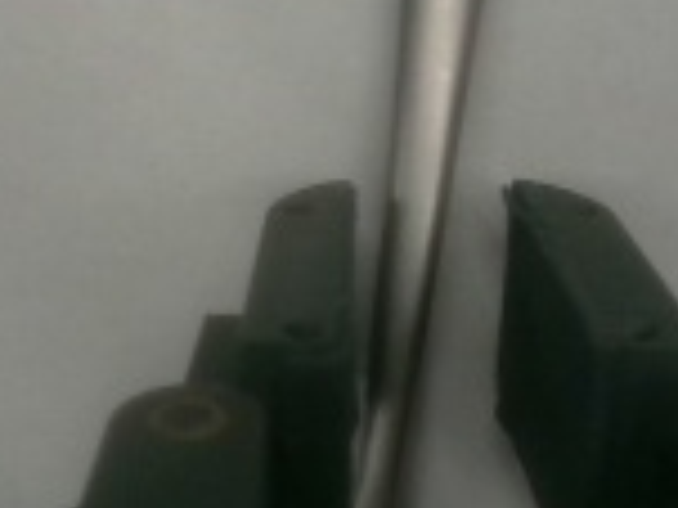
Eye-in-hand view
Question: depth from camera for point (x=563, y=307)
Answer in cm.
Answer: Approximately 7.5 centimeters

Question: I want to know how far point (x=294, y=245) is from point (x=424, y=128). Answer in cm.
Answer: Approximately 3.3 centimeters

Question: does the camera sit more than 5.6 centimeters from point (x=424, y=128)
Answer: Yes

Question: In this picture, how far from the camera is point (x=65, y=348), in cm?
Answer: Approximately 11.6 centimeters

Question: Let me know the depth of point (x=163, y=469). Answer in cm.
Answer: Approximately 6.4 centimeters

